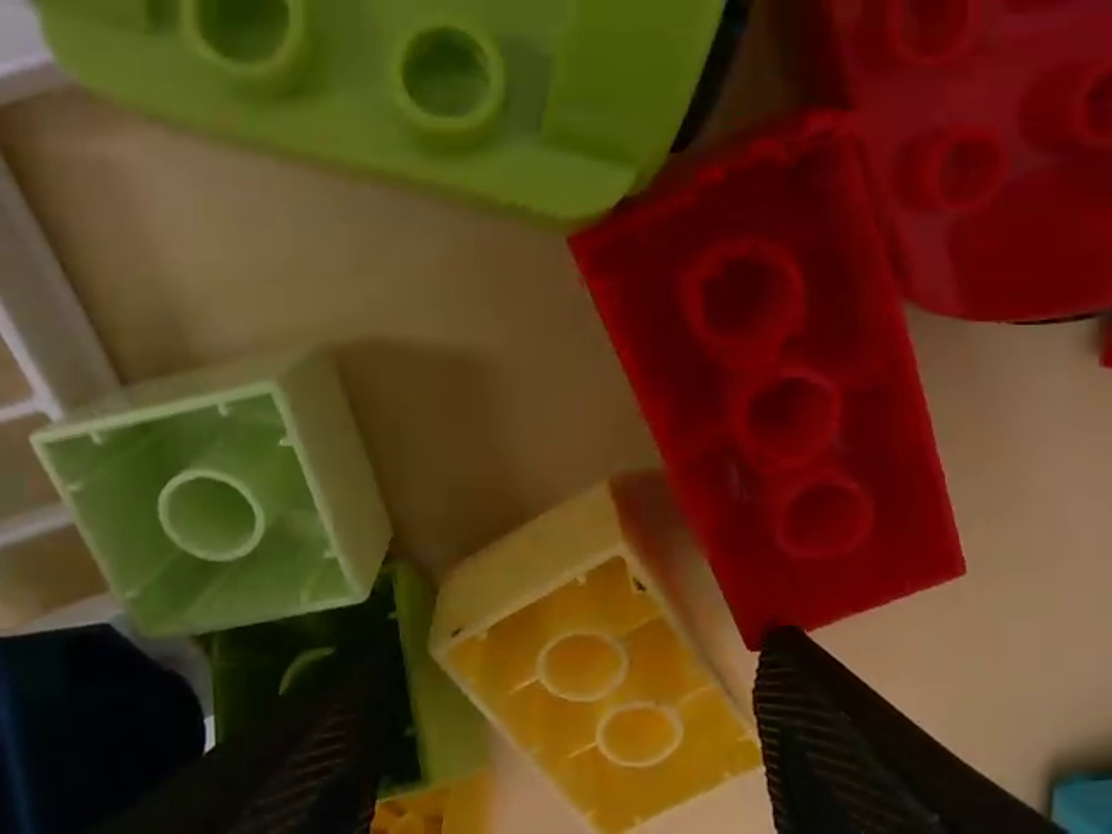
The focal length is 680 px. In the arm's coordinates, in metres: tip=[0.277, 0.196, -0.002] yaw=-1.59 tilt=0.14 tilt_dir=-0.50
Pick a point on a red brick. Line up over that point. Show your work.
Red brick: at (801, 383)
Going straight down, the gripper lands at: (571, 642)
Offset right in the picture ≈ 0.029 m
Offset up in the picture ≈ 0.040 m
Picture right, in the arm's axes = (cos(yaw), sin(yaw)) = (cos(-1.59), sin(-1.59)) = (-0.019, -1.000)
Picture up, in the arm's axes = (-sin(yaw), cos(yaw)) = (1.000, -0.019)
Move = offset right * picture right + offset up * picture up = 0.029 * (-0.019, -1.000) + 0.040 * (1.000, -0.019) = (0.039, -0.030) m
Target = tip + move = (0.277, 0.196) + (0.039, -0.030) = (0.316, 0.166) m
Distance to move = sqrt(0.039^2 + (-0.030)^2) = 0.049 m
Lined up to begin with (within 0.02 m)? 0.049 >= 0.02, so no
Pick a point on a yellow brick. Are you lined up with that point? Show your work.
Yellow brick: at (608, 695)
Going straight down, the gripper lands at: (571, 642)
Offset right in the picture ≈ 0.005 m
Offset up in the picture ≈ -0.009 m
Picture right, in the arm's axes = (cos(yaw), sin(yaw)) = (cos(-1.59), sin(-1.59)) = (-0.019, -1.000)
Picture up, in the arm's axes = (-sin(yaw), cos(yaw)) = (1.000, -0.019)
Move = offset right * picture right + offset up * picture up = 0.005 * (-0.019, -1.000) + (-0.009) * (1.000, -0.019) = (-0.009, -0.005) m
Target = tip + move = (0.277, 0.196) + (-0.009, -0.005) = (0.268, 0.191) m
Distance to move = sqrt((-0.009)^2 + (-0.005)^2) = 0.010 m
Lined up (within 0.02 m)? 0.010 < 0.02, so yes
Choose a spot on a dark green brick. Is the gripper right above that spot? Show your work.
Dark green brick: at (443, 713)
Going straight down, the gripper lands at: (571, 642)
Offset right in the picture ≈ -0.021 m
Offset up in the picture ≈ -0.016 m
Picture right, in the arm's axes = (cos(yaw), sin(yaw)) = (cos(-1.59), sin(-1.59)) = (-0.019, -1.000)
Picture up, in the arm's axes = (-sin(yaw), cos(yaw)) = (1.000, -0.019)
Move = offset right * picture right + offset up * picture up = -0.021 * (-0.019, -1.000) + (-0.016) * (1.000, -0.019) = (-0.016, 0.021) m
Target = tip + move = (0.277, 0.196) + (-0.016, 0.021) = (0.261, 0.217) m
Distance to move = sqrt((-0.016)^2 + 0.021^2) = 0.026 m
Lined up (within 0.02 m)? 0.026 >= 0.02, so no
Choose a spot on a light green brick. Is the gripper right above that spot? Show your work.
Light green brick: at (219, 496)
Going straight down, the gripper lands at: (571, 642)
Offset right in the picture ≈ -0.050 m
Offset up in the picture ≈ 0.023 m
Picture right, in the arm's axes = (cos(yaw), sin(yaw)) = (cos(-1.59), sin(-1.59)) = (-0.019, -1.000)
Picture up, in the arm's axes = (-sin(yaw), cos(yaw)) = (1.000, -0.019)
Move = offset right * picture right + offset up * picture up = -0.050 * (-0.019, -1.000) + 0.023 * (1.000, -0.019) = (0.024, 0.050) m
Target = tip + move = (0.277, 0.196) + (0.024, 0.050) = (0.301, 0.246) m
Distance to move = sqrt(0.024^2 + 0.050^2) = 0.055 m
Lined up (within 0.02 m)? 0.055 >= 0.02, so no
